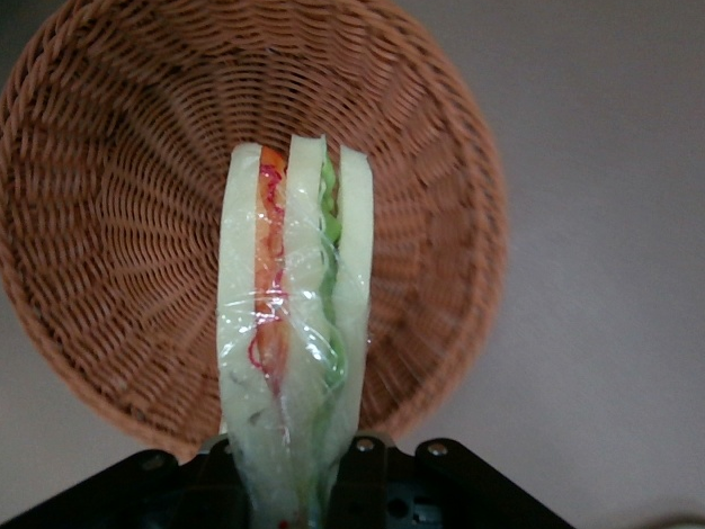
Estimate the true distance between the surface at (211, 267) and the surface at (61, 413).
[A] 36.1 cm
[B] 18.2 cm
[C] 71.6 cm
B

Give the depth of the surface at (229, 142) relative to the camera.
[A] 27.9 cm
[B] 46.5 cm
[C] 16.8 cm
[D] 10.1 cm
A

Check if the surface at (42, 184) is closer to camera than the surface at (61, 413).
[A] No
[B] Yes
B

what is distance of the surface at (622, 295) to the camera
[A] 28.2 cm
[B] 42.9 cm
A

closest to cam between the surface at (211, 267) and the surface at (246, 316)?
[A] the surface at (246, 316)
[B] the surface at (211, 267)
A

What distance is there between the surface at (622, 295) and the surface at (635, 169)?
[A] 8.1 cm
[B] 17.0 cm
A

